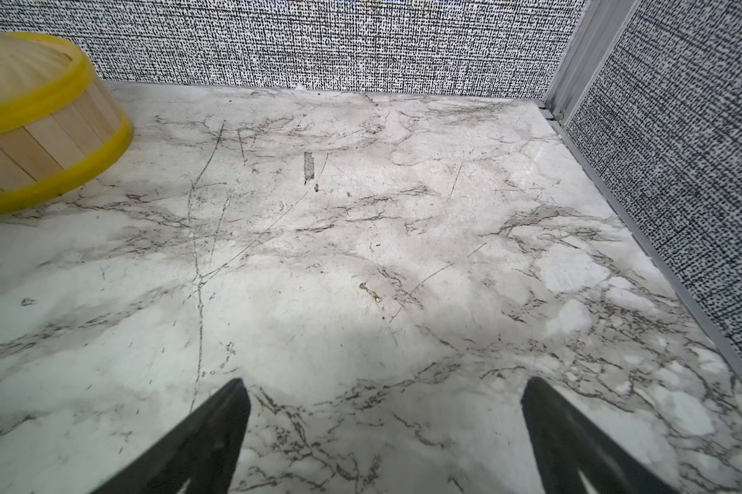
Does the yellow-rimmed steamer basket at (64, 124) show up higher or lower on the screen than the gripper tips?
higher
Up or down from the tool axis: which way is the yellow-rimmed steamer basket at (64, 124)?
up
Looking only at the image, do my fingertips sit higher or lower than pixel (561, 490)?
higher
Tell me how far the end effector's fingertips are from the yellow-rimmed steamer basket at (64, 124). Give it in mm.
around 313 mm
